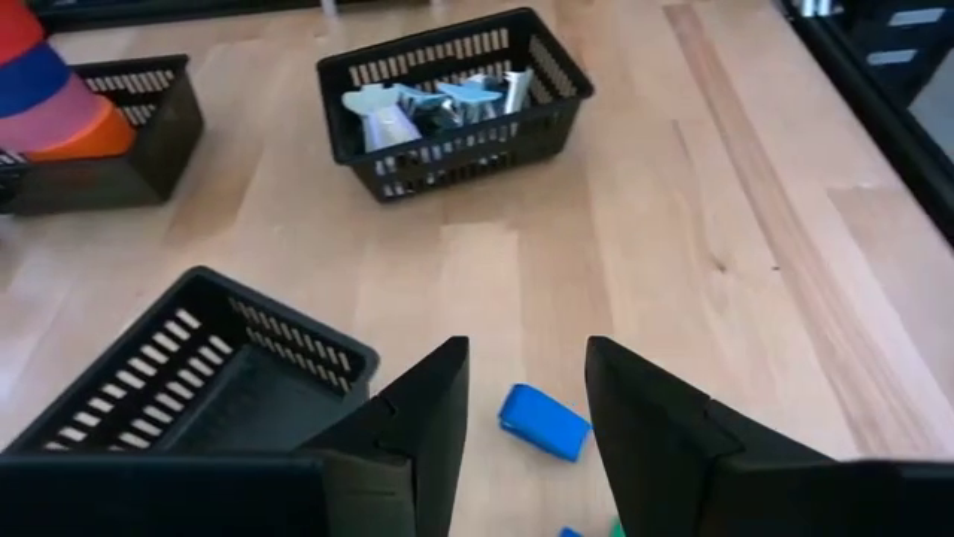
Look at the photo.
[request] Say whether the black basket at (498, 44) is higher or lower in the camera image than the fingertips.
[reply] higher
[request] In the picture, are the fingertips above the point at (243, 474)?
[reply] yes
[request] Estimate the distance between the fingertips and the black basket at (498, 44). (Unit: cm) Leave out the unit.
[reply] 30.3
